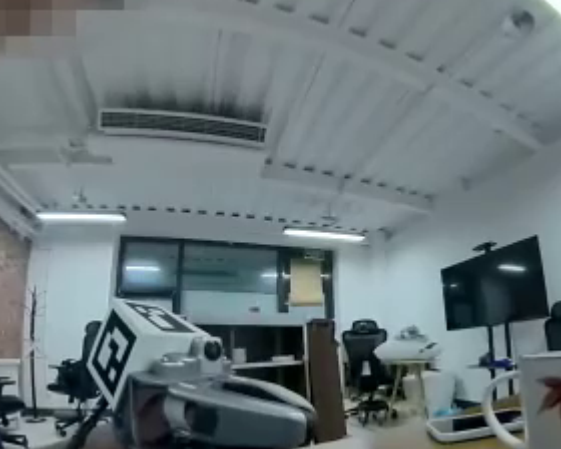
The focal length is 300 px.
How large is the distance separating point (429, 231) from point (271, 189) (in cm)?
223.4

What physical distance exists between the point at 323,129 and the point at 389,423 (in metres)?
3.205

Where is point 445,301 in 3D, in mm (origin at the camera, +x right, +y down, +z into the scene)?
(1792, 796, 2901)

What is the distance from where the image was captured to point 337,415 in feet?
5.886

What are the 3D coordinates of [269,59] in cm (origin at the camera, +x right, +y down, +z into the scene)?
(-14.0, -128.3, 243.1)

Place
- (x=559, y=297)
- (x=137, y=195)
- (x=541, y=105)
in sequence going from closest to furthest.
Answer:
(x=559, y=297), (x=541, y=105), (x=137, y=195)

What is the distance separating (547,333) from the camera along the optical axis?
1.675 meters

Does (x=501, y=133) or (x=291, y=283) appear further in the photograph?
(x=291, y=283)

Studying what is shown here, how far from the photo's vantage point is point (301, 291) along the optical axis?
4892 millimetres

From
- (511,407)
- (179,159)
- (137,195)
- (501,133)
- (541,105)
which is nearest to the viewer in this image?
(511,407)

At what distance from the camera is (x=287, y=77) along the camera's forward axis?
2583 mm

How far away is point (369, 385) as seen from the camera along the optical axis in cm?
310.8

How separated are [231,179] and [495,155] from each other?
3072mm

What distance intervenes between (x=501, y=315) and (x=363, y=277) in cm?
284.2

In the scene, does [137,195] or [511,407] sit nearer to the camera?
[511,407]

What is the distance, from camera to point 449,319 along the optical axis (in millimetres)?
2757

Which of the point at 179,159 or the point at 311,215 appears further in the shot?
the point at 311,215

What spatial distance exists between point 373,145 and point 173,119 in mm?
1923

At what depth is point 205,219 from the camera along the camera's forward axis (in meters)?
5.053

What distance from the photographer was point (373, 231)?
5082 mm

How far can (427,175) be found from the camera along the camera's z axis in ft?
11.481

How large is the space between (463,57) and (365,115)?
103.2cm

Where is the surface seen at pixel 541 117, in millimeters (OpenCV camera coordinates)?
(2329, -1227, 2234)
